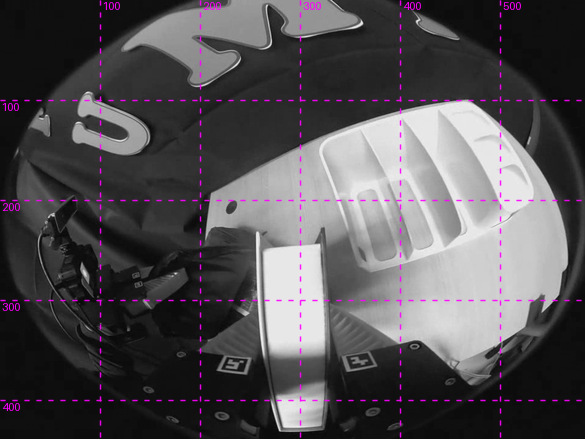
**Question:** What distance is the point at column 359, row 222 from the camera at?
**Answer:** 41.6 cm.

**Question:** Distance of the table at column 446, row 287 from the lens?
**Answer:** 27.3 cm.

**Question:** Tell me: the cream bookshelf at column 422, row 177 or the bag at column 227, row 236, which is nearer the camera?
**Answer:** The cream bookshelf.

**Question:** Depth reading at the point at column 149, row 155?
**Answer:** 45.1 cm.

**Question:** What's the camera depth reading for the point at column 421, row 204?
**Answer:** 36.0 cm.

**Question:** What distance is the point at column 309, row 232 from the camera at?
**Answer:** 48.0 cm.

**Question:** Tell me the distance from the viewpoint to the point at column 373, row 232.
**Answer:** 39.4 cm.

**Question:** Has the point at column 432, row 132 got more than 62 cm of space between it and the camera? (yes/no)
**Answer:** No.

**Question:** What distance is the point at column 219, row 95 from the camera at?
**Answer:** 31.2 cm.

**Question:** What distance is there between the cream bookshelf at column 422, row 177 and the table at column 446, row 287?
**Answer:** 26.8 cm.

